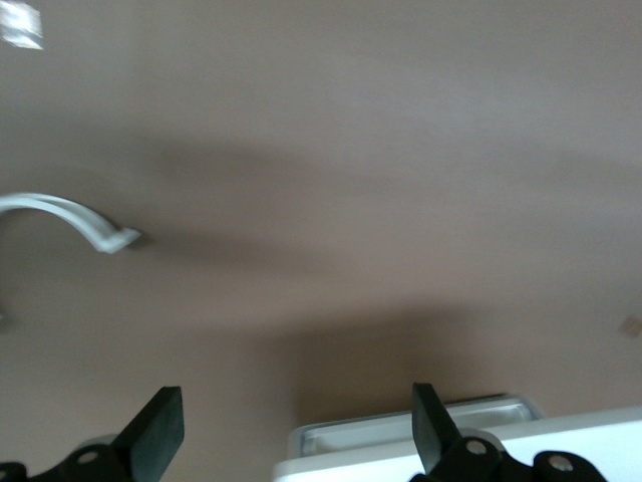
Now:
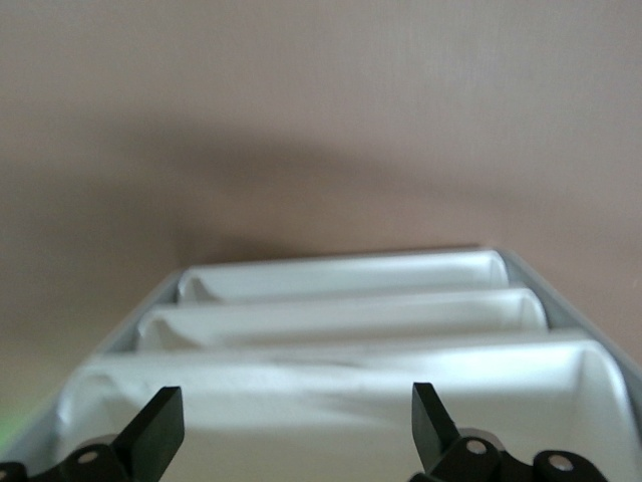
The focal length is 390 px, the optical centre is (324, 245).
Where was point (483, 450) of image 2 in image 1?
on the gripper
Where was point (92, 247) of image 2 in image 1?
[231, 418]
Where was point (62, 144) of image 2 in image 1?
[219, 352]
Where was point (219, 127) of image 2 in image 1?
[334, 335]
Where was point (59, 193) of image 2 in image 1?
[212, 384]
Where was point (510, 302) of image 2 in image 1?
hidden
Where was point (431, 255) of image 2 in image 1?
[476, 404]
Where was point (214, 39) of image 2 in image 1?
[335, 286]
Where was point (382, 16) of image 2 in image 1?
[444, 268]
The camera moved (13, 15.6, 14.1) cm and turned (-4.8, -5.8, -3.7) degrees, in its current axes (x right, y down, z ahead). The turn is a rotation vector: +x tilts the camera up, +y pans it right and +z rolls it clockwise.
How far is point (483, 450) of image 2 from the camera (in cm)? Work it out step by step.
Same point in image 1: it moves with the camera, so can't triangulate
Depth by eye ≈ 10.1 cm
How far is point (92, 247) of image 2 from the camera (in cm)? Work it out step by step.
Same point in image 1: (231, 418)
Lens distortion: small
Corrected for the turn = (231, 418) rotated by (4.8, 5.8, 3.7) degrees = (265, 373)
Shift in x = 265 - 92 = 173 px
Pixels from centre = 265 - 324 = -59 px
Depth = (focal length · move right - pixels from centre · move ahead) / shift = (390 · 13 - (-59) · 14.1) / 173 = (5070 - (-831.9)) / 173 = 5901.9 / 173 = 34.1 cm
